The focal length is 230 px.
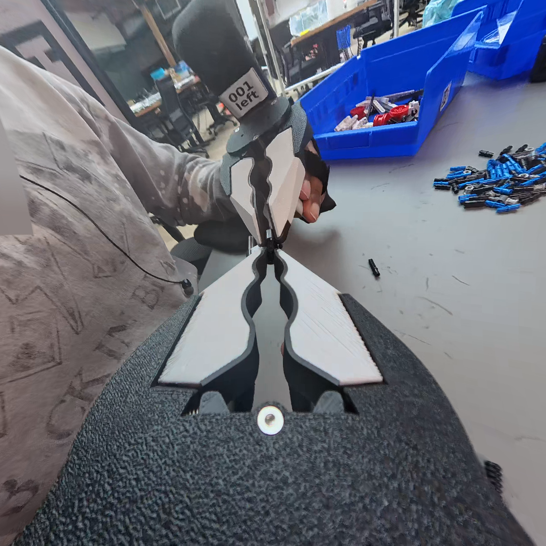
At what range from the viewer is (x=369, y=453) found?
0.153 ft

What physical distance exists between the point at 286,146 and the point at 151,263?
0.661 feet

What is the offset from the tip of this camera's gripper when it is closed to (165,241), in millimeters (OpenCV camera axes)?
(-623, -170, 1179)

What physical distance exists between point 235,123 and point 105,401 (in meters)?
4.92

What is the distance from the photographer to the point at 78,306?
0.20 metres

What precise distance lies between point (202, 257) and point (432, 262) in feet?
1.35

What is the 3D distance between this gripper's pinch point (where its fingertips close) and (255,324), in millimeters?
122

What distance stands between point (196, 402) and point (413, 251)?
24.9 centimetres

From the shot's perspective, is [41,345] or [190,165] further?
[190,165]

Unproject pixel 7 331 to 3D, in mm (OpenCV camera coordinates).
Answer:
(-186, 41, 161)

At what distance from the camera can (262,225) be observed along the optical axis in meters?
0.16

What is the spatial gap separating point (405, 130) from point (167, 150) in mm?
371

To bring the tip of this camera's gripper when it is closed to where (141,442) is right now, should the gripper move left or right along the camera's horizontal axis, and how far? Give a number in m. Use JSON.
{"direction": "left", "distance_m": 0.028}

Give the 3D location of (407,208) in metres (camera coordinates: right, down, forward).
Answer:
(0.165, -0.079, 0.281)

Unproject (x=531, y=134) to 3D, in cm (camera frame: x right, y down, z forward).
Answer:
(32.4, -17.4, 28.7)

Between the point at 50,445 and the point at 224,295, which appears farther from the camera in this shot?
the point at 50,445

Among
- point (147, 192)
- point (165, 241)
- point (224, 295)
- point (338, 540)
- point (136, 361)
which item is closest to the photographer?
point (338, 540)

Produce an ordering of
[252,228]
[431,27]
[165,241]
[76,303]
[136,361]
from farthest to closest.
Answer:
[165,241] > [431,27] > [76,303] > [252,228] > [136,361]

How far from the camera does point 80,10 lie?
3.91 m

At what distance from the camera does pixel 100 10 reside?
418.6cm

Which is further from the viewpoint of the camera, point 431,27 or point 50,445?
point 431,27

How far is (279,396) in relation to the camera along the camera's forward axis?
19.1cm

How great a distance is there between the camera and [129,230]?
0.852 feet

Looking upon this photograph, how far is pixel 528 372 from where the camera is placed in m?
0.15

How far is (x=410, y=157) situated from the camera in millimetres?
349

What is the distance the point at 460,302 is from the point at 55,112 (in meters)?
0.45

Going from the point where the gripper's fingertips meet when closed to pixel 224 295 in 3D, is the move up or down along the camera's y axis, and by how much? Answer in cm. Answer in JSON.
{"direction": "down", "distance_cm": 2.4}
